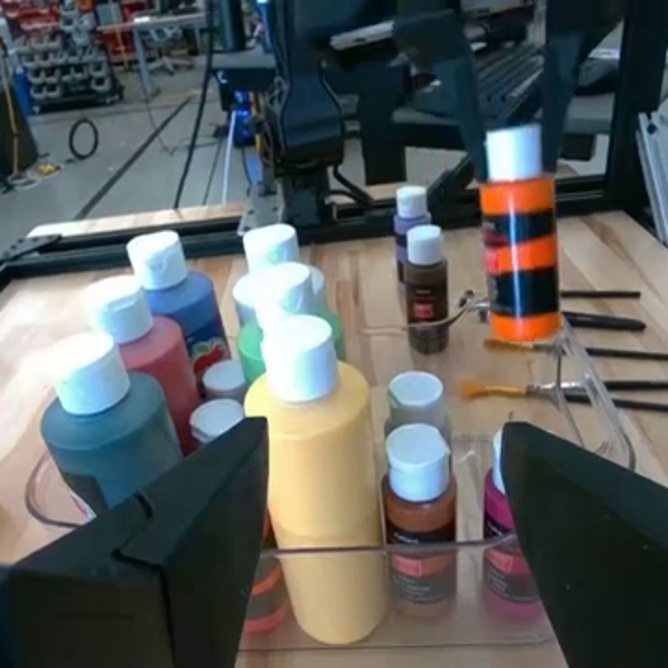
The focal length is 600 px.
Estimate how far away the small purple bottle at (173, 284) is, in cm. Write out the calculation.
Actual size ≈ 8.0 cm
Edge pixels: (141, 235), (223, 359)
Size in the image = √((223 - 141)² + (359 - 235)²) = 149 px
Distance from the camera = focal length · actual size / size in the image = 600 · 8.0 / 149 = 32.2 cm
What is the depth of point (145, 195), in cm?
348.5
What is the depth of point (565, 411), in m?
0.413
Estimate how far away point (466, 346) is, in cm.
49.4
